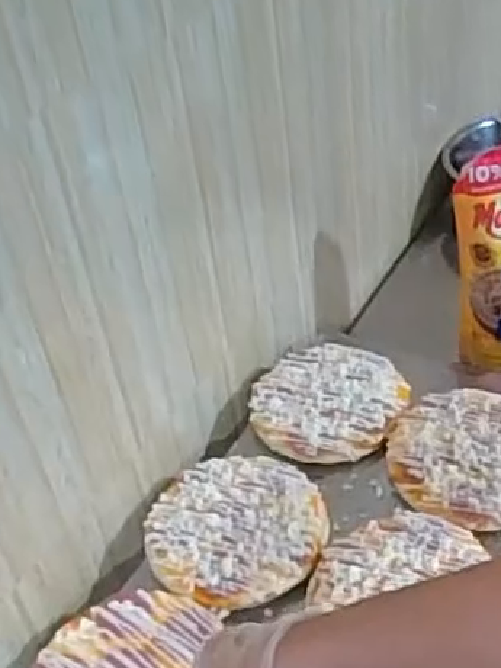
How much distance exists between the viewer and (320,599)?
2.140ft

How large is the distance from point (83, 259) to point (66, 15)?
0.525ft

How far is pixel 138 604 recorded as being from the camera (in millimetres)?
666

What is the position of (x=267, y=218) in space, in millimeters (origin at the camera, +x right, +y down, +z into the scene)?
(18, -111, 868)

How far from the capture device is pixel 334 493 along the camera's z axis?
770 millimetres

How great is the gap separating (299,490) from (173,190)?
0.883ft

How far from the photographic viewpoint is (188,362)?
794 mm

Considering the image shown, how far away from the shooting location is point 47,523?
67.2 cm

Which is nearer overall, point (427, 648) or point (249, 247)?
point (427, 648)

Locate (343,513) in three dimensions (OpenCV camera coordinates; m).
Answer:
(0.080, 0.155, 0.748)

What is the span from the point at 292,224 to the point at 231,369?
173 millimetres

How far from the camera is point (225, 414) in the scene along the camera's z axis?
0.878m

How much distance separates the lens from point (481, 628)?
39.8 cm

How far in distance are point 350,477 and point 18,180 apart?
383 millimetres

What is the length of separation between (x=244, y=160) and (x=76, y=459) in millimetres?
308

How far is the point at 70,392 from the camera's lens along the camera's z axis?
665mm

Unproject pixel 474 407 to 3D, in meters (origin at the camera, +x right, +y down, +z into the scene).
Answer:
(0.204, 0.067, 0.785)

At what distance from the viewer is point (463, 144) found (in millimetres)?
1307

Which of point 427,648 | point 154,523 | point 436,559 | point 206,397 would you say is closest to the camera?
point 427,648

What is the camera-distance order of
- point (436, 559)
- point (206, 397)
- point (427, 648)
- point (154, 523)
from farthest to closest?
1. point (206, 397)
2. point (154, 523)
3. point (436, 559)
4. point (427, 648)

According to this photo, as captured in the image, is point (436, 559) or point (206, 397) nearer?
point (436, 559)

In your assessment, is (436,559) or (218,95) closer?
(436,559)

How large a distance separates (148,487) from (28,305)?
9.47 inches
